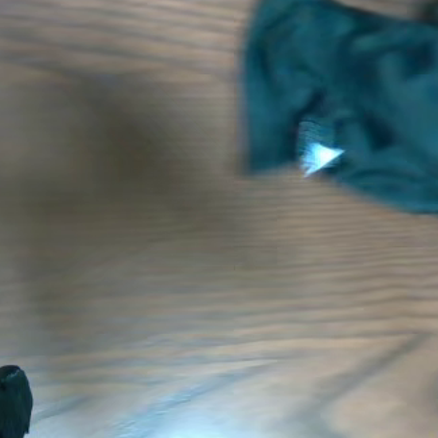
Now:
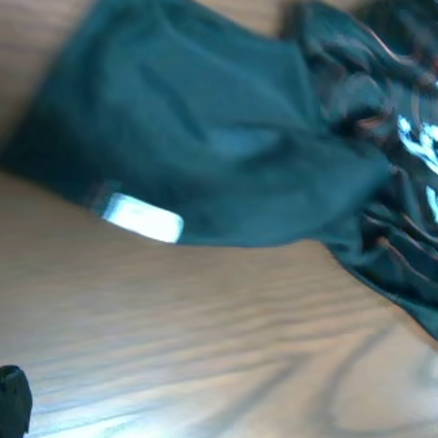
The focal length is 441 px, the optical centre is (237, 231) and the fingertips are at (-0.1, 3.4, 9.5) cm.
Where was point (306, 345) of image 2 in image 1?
[432, 323]
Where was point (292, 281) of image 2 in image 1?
[421, 259]
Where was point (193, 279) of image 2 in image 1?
[328, 248]
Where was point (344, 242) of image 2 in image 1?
out of view
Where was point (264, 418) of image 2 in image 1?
[386, 385]
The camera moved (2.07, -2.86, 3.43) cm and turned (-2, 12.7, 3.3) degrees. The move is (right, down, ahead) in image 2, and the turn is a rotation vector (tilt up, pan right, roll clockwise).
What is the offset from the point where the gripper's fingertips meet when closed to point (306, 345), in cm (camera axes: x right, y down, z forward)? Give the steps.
Same point in image 1: (432, 323)
Lens distortion: small
Corrected for the turn = (432, 323) rotated by (2, -12.7, -3.3) degrees = (327, 293)
Shift in y = 293 - 345 = -52 px
Pixels from centre = 293 - 231 = 62 px
Depth = (focal length * move down - pixels from centre * move ahead) / shift = (441 * (-2.86) - 62 * 3.43) / (-52) = (-1261.26 - 212.66) / (-52) = -1473.92 / (-52) = 28.3 cm
Right of the camera = (x - centre x) * depth / focal length = (306 - 237) * 28.3 / 441 = 4.4 cm
Down from the camera = (y - centre y) * depth / focal length = (345 - 231) * 28.3 / 441 = 7.3 cm
Offset = (right, down, depth) - fingertips = (4.4, 7.3, 28.3) - (-0.1, 3.4, 9.5) = (4.5, 3.9, 18.8) cm
Is that point where the fingertips would close? no
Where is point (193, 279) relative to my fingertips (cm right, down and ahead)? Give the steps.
Same point in image 1: (328, 248)
Lens distortion: small
Corrected for the turn = (328, 248) rotated by (2, -12.7, -3.3) degrees = (229, 230)
Shift in y = 230 - 279 = -49 px
Pixels from centre = 230 - 231 = -1 px
Depth = (focal length * move down - pixels from centre * move ahead) / shift = (441 * (-2.86) - (-1) * 3.43) / (-49) = (-1261.26 - (-3.43)) / (-49) = -1257.83 / (-49) = 25.7 cm
Right of the camera = (x - centre x) * depth / focal length = (193 - 237) * 25.7 / 441 = -2.6 cm
Down from the camera = (y - centre y) * depth / focal length = (279 - 231) * 25.7 / 441 = 2.8 cm
Offset = (right, down, depth) - fingertips = (-2.6, 2.8, 25.7) - (-0.1, 3.4, 9.5) = (-2.5, -0.6, 16.2) cm
Is that point where the fingertips would close? no
